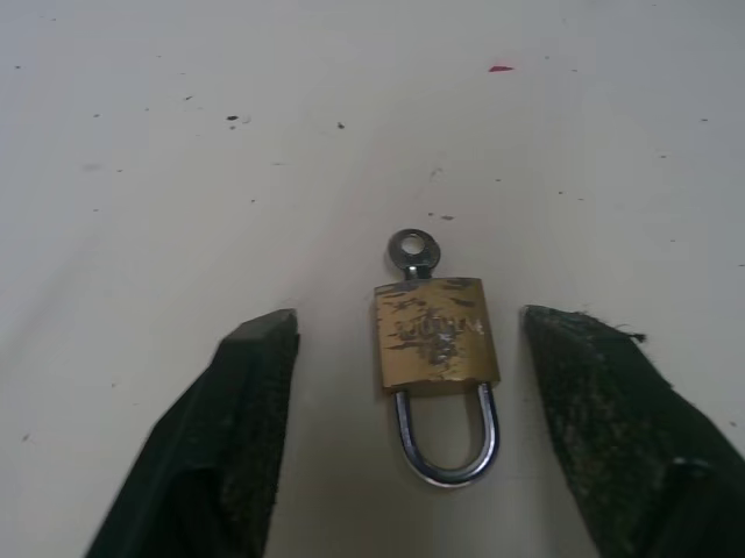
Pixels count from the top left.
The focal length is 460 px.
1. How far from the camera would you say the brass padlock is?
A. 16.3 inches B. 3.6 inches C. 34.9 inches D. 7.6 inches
B
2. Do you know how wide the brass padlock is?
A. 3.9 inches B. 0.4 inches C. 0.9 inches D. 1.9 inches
C
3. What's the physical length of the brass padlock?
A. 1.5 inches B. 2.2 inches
B
